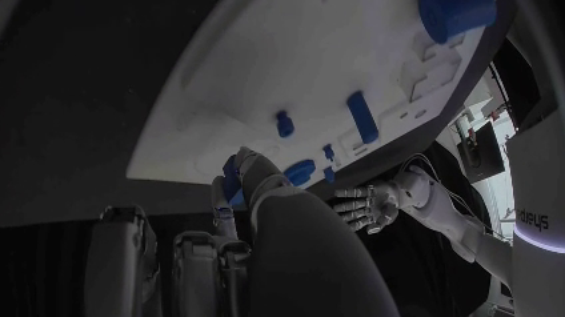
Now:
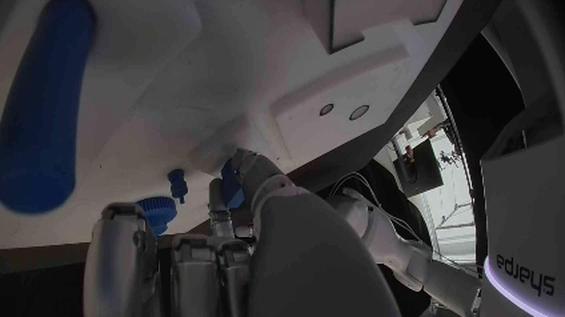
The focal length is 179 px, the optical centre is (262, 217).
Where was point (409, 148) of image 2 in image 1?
[472, 131]
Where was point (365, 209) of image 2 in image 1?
[427, 183]
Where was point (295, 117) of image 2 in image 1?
[388, 121]
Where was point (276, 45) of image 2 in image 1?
[387, 96]
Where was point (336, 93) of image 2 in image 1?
[407, 109]
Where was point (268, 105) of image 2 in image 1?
[377, 116]
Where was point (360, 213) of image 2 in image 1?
[423, 185]
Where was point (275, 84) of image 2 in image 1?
[382, 108]
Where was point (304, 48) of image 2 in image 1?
[396, 95]
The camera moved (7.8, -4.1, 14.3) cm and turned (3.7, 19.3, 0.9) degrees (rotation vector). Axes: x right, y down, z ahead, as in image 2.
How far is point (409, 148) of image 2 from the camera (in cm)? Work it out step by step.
Match in image 1: (472, 131)
Lens distortion: too large to triangulate
Depth by eye ≈ 124.7 cm
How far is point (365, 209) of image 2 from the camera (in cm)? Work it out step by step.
Match in image 1: (427, 183)
Lens distortion: too large to triangulate
Depth by eye ≈ 37.0 cm
